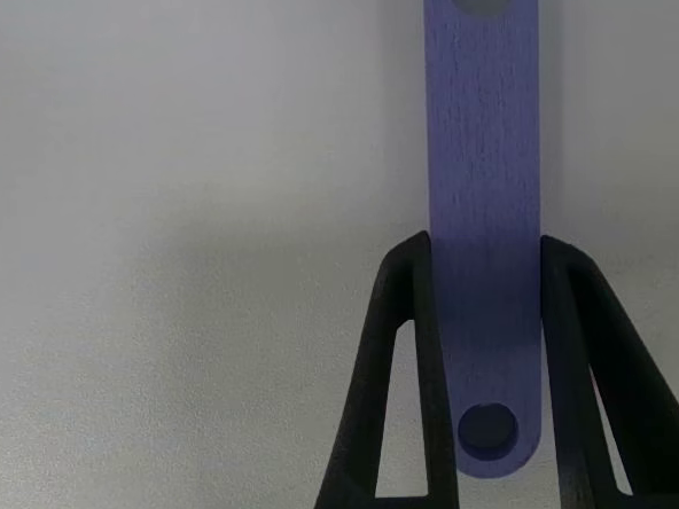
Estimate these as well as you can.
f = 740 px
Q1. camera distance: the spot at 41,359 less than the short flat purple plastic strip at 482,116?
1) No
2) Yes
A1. 1

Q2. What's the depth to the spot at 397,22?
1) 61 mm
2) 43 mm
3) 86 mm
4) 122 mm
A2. 4

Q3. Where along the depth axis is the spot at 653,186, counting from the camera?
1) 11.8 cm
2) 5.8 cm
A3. 1

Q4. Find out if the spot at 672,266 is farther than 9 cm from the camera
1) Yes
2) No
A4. 1

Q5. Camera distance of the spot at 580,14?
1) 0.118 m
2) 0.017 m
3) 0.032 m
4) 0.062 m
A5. 1

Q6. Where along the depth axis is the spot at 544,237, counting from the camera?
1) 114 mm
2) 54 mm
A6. 1

